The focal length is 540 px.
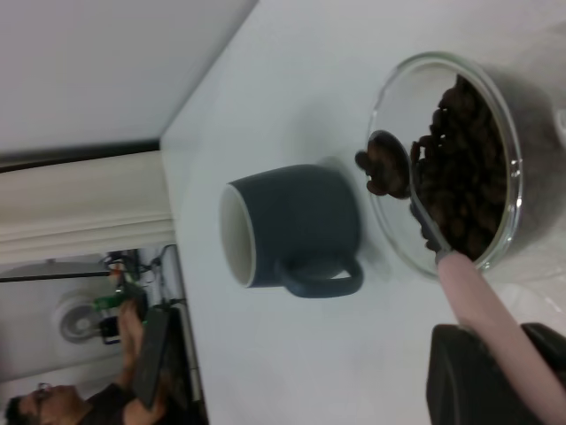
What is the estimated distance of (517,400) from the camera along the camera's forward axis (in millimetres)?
93

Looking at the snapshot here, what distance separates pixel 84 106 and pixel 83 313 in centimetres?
198.5

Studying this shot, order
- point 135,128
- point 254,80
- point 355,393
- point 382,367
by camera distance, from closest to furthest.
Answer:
1. point 382,367
2. point 355,393
3. point 254,80
4. point 135,128

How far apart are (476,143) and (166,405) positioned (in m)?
1.397

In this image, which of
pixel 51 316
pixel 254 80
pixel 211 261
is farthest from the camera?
pixel 51 316

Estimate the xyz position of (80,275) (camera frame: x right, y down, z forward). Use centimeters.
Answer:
(-88.2, 27.6, 234.8)

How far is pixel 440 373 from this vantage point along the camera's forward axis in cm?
11.6

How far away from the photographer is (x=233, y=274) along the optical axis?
417 mm

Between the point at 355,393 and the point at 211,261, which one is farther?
the point at 211,261

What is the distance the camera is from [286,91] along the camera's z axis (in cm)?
48.5

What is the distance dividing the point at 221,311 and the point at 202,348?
16.9cm

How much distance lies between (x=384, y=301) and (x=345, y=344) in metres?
0.082

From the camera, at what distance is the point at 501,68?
0.270 meters

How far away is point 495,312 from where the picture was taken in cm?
12.0

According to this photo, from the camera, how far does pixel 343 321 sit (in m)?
0.455

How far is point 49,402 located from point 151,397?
0.837 meters

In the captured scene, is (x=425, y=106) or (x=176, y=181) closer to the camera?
(x=425, y=106)

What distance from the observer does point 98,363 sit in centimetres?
252.3

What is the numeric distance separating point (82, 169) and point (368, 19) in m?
0.690

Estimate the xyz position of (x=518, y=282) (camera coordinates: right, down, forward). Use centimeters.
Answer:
(12.1, 3.6, 28.1)

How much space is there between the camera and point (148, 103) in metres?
0.765

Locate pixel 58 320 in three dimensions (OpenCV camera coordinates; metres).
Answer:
(-1.026, 0.494, 2.474)

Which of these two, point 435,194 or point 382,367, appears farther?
point 382,367
